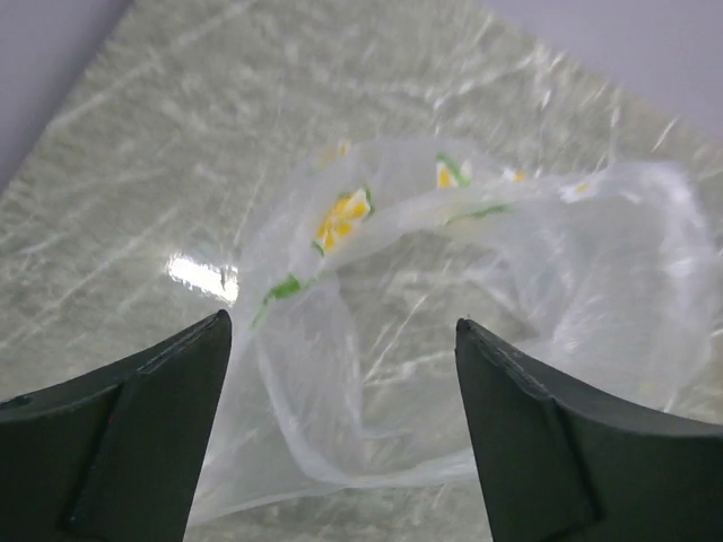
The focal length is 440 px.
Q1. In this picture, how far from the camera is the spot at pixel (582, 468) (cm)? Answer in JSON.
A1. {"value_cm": 6.6}

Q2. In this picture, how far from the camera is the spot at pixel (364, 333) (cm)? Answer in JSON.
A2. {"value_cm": 42.7}

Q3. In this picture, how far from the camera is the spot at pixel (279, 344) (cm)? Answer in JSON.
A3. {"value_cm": 40.6}

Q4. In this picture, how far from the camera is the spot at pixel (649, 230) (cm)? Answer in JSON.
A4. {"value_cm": 53.3}

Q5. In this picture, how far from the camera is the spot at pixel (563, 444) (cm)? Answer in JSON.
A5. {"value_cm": 7.3}

